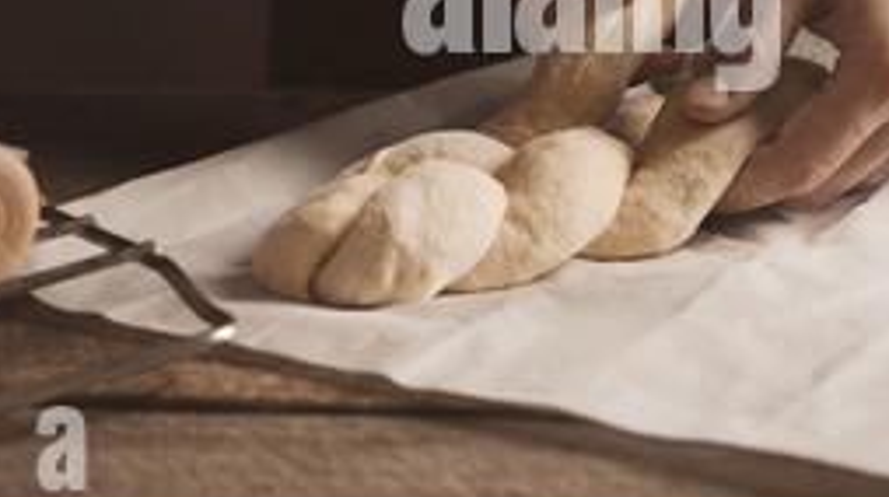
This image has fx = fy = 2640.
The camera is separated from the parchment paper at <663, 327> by 0.933 m.
